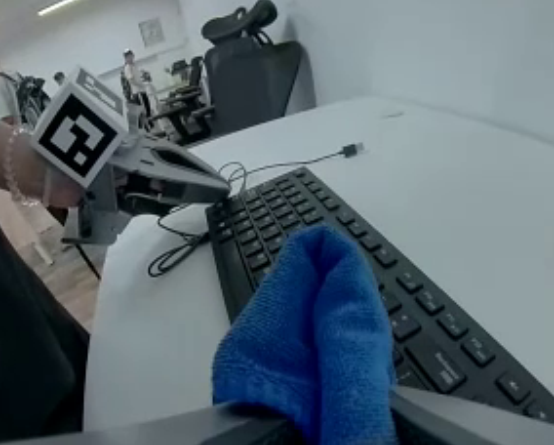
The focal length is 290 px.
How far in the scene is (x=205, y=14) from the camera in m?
2.416

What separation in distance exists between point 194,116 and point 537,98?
132.9 centimetres

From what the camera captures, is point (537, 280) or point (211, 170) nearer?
point (537, 280)

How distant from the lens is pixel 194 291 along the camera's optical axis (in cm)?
25.8

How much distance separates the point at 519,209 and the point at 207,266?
0.305 metres

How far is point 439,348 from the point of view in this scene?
0.433 ft

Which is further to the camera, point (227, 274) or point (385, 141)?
point (385, 141)

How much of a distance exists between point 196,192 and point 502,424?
314 mm

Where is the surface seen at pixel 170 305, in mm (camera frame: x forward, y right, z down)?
(253, -93, 70)

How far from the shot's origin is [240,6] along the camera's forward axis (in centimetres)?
141.0

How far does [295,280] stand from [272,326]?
18 millimetres

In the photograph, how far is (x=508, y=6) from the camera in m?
0.282

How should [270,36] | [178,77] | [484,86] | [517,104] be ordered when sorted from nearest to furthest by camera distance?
[517,104] → [484,86] → [270,36] → [178,77]

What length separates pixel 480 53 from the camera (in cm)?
36.1

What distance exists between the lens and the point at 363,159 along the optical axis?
39.2cm

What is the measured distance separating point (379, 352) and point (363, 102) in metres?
0.676

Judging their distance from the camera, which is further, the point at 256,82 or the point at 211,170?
the point at 256,82

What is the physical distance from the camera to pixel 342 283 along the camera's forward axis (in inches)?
3.91

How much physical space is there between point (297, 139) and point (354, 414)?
49.9cm

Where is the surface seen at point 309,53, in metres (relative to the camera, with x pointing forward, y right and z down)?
(0.941, 0.087, -0.579)

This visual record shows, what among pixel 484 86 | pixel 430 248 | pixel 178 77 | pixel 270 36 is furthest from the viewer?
pixel 178 77

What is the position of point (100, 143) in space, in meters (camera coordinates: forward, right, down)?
(0.241, -0.151, -0.066)

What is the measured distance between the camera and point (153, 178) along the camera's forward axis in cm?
28.9
